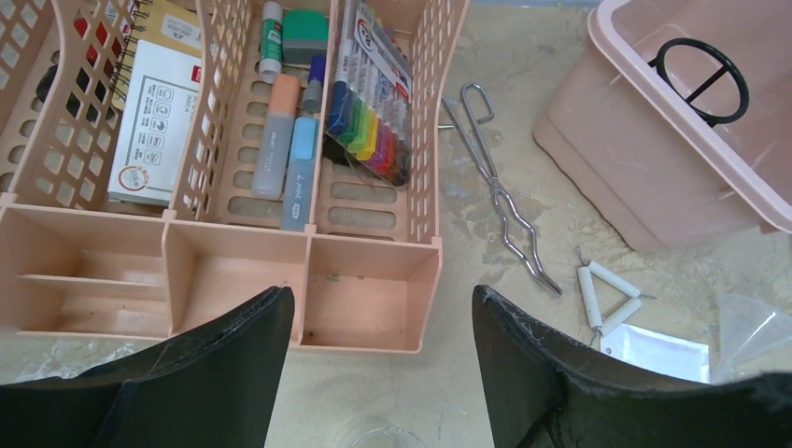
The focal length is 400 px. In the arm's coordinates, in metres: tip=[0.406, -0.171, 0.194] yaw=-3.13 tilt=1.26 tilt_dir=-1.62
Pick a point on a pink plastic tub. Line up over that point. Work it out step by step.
Pink plastic tub: at (685, 181)
Where the gripper would land: (348, 346)
Error right in the image: about 0.237 m
Error up in the image: about 0.117 m
Image right, in the arm's axes = (cos(yaw), sin(yaw)) = (cos(-3.13), sin(-3.13)) = (-1.000, -0.012)
Image up, in the arm's axes = (-sin(yaw), cos(yaw)) = (0.012, -1.000)
Move = error right * image right + error up * image up = 0.237 * (-1.000, -0.012) + 0.117 * (0.012, -1.000) = (-0.236, -0.120) m
New position = tip + move = (0.406, -0.171) + (-0.236, -0.120) = (0.170, -0.291) m
Distance to move = sqrt((-0.236)^2 + (-0.120)^2) = 0.265 m
Lined up before the move (within 0.02 m)? 0.265 >= 0.02, so no
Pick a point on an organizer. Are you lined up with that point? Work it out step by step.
Organizer: at (120, 270)
Where the gripper would land: (348, 346)
Error right in the image: about -0.162 m
Error up in the image: about 0.050 m
Image right, in the arm's axes = (cos(yaw), sin(yaw)) = (cos(-3.13), sin(-3.13)) = (-1.000, -0.012)
Image up, in the arm's axes = (-sin(yaw), cos(yaw)) = (0.012, -1.000)
Move = error right * image right + error up * image up = -0.162 * (-1.000, -0.012) + 0.050 * (0.012, -1.000) = (0.163, -0.048) m
New position = tip + move = (0.406, -0.171) + (0.163, -0.048) = (0.569, -0.219) m
Distance to move = sqrt(0.163^2 + (-0.048)^2) = 0.170 m
Lined up (within 0.02 m)? 0.170 >= 0.02, so no
